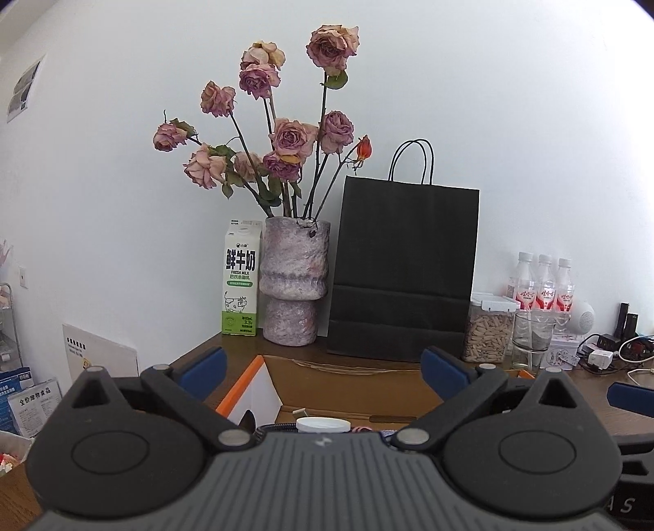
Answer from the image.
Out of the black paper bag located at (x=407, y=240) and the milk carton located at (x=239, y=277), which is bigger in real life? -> black paper bag
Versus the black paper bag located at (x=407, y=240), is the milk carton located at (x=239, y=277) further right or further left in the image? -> left
